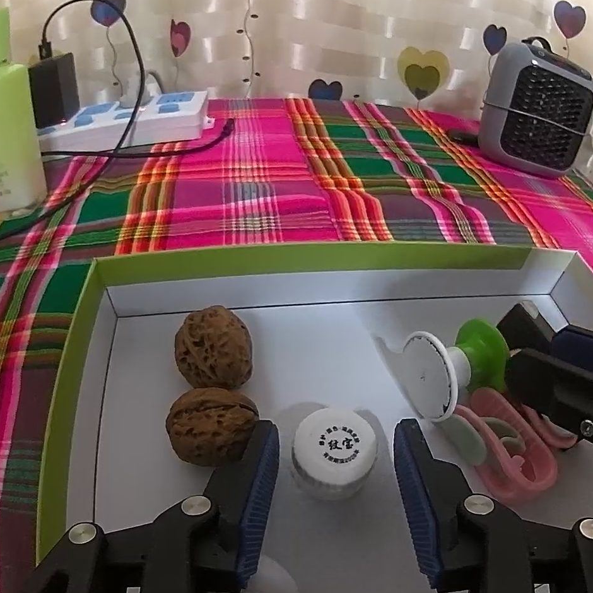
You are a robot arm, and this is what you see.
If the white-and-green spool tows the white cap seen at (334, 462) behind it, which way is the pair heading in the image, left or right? Right.
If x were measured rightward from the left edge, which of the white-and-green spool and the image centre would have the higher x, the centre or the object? The object.
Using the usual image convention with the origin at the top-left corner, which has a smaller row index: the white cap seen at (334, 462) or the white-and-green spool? The white-and-green spool.
